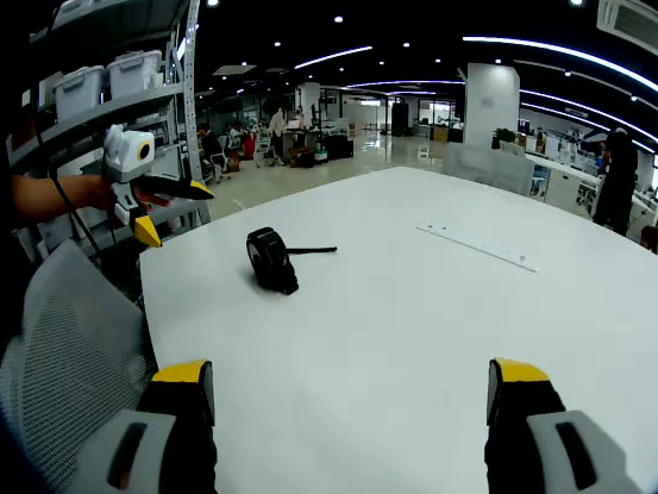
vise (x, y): vise not found
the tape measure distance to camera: 15.0 inches
